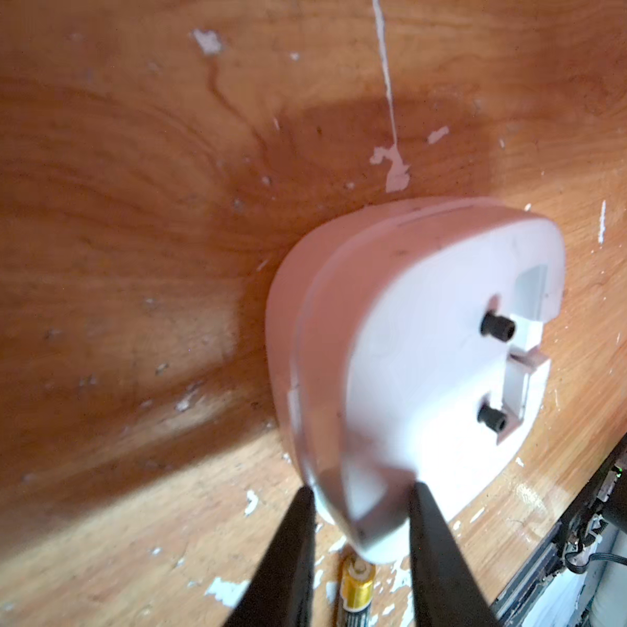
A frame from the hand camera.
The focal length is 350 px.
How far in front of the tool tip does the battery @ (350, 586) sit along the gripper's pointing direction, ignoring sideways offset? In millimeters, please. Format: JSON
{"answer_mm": 18}
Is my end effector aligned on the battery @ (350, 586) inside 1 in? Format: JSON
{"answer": false}
